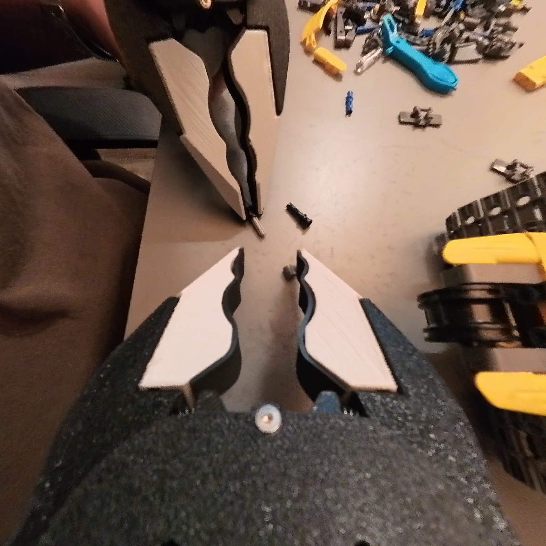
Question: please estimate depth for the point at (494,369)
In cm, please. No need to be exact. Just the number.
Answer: 8

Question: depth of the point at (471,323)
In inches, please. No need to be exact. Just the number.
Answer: 3

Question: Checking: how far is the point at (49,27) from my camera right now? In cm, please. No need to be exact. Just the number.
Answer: 19

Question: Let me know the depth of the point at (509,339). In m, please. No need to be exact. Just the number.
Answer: 0.08

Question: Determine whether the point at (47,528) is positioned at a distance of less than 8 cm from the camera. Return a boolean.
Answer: True

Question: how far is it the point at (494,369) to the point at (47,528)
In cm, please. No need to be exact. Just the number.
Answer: 13

